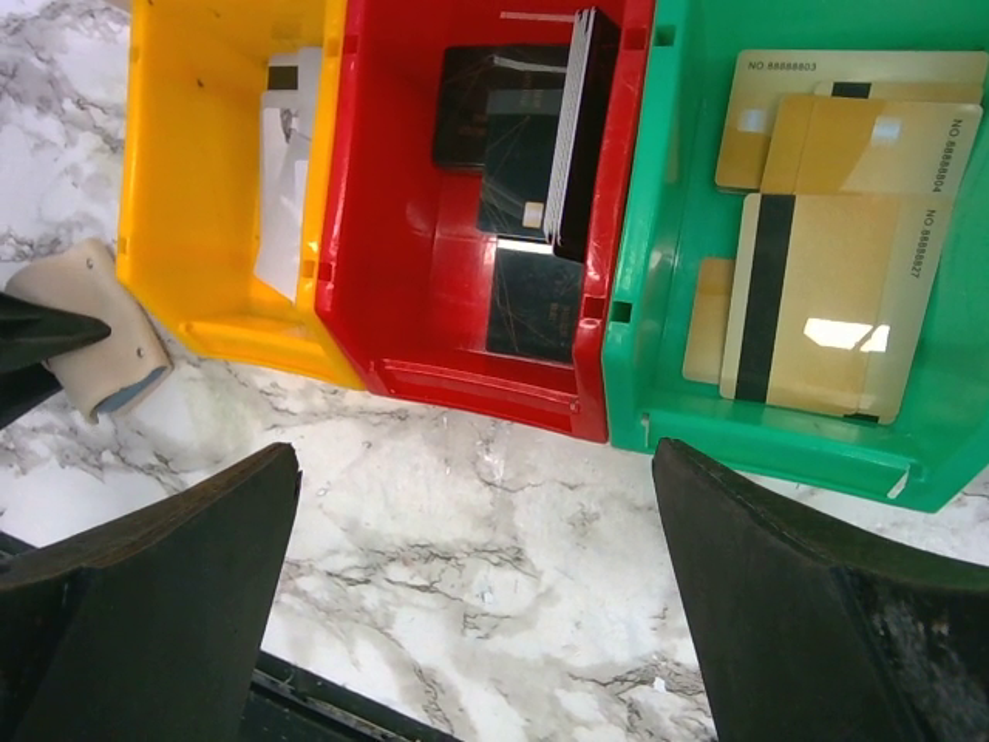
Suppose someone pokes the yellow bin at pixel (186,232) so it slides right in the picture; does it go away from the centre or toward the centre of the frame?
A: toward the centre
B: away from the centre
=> A
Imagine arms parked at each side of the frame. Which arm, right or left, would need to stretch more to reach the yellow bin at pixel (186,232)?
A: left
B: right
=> B
